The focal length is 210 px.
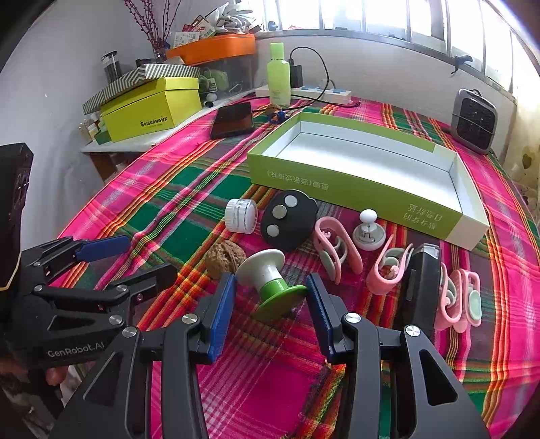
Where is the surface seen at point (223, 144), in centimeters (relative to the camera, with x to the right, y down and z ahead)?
(-6.8, -12.6, 29.6)

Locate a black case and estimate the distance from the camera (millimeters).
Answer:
(422, 283), 99 millimeters

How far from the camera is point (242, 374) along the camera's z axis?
99mm

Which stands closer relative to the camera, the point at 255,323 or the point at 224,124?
the point at 255,323

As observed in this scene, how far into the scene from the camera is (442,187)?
18.7cm

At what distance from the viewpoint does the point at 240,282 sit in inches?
4.75

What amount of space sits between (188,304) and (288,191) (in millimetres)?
113

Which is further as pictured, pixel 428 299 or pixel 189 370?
pixel 428 299

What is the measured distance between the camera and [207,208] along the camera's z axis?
0.654 ft

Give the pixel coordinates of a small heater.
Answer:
(474, 121)

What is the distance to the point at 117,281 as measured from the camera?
9.5 centimetres

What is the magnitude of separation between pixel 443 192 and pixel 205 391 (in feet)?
0.98

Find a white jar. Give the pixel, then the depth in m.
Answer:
[240, 215], 0.155 m

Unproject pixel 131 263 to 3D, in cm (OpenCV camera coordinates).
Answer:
(-12.7, 3.4, 16.1)

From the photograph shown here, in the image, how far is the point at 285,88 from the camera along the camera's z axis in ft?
1.23

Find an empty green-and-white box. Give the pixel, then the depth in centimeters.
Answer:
(357, 162), 22.6 centimeters

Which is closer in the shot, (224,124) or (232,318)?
(232,318)

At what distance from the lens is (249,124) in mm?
318

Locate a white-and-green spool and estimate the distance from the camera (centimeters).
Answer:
(270,280), 11.4 centimeters

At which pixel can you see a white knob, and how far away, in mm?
(368, 231), 136 mm

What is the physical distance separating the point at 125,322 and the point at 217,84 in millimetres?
668

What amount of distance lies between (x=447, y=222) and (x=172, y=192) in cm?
28.5

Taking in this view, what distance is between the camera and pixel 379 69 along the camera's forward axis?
1.404ft
